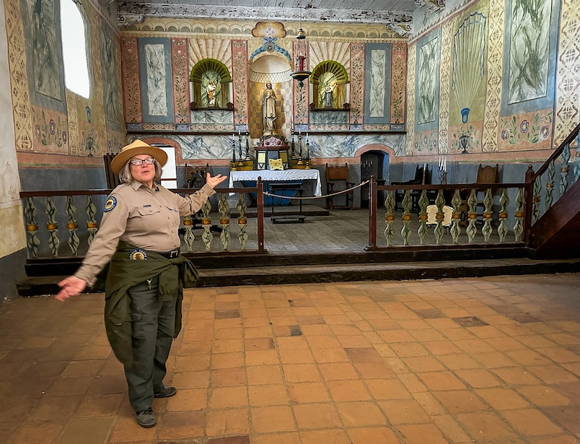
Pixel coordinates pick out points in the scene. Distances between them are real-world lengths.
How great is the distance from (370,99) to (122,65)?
7.06 m

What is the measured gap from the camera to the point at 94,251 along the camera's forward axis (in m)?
2.36

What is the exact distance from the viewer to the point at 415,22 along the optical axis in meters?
11.8

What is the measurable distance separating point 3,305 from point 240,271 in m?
2.75

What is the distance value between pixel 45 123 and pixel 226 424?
5.56 m

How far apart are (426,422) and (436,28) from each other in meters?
10.6

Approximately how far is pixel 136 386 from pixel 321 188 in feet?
33.3

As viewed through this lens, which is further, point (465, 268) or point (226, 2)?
point (226, 2)

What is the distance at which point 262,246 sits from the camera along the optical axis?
5.86 metres

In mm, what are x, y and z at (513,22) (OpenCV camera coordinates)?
(4225, -3769, 7809)

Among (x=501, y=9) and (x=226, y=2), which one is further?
(x=226, y=2)

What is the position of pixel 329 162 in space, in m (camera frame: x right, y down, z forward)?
(1.19, -1.81, 12.48)

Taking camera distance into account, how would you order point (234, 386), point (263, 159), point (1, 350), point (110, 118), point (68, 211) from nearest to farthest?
point (234, 386) → point (1, 350) → point (68, 211) → point (110, 118) → point (263, 159)

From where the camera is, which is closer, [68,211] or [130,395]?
[130,395]

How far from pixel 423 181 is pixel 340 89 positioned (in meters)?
4.50

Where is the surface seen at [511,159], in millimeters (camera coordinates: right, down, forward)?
(4298, -1220, 8047)

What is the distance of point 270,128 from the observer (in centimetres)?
1214

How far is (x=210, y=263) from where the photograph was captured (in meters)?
5.73

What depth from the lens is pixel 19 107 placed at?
5.35 meters

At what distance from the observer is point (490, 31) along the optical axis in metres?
8.45

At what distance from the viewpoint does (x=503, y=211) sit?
602 cm

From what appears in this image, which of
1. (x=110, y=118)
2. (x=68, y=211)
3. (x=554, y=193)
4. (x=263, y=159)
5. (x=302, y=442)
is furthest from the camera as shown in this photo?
(x=263, y=159)

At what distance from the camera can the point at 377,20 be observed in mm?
11992
